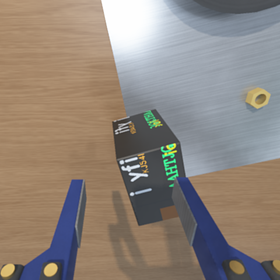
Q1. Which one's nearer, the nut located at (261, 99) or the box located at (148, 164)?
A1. box

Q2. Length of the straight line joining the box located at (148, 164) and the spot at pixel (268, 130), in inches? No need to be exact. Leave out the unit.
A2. 6

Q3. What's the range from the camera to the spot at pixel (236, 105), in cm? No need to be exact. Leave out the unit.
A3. 22

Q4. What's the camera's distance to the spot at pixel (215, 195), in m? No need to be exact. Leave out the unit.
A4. 0.27

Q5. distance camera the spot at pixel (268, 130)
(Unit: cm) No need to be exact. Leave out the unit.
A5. 24

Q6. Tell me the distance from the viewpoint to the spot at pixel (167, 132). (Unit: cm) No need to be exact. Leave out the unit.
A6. 16

